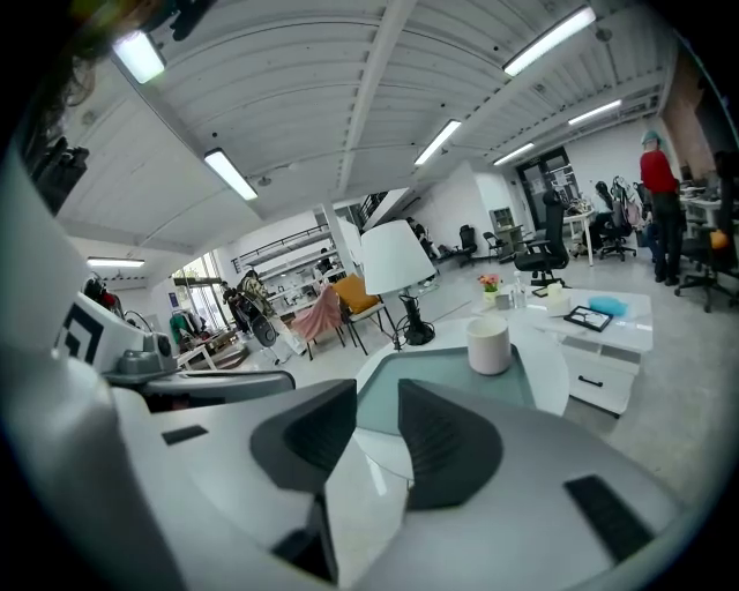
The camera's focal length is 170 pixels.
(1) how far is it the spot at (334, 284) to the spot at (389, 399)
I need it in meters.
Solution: 1.810 meters.
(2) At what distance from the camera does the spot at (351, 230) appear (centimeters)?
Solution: 551.3 centimeters.
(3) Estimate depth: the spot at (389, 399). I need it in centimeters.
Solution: 33.3 centimeters.
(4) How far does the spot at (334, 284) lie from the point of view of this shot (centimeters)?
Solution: 203.7 centimeters.
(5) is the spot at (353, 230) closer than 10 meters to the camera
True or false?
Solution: True.
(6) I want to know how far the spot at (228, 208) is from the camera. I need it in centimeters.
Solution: 240.7 centimeters.
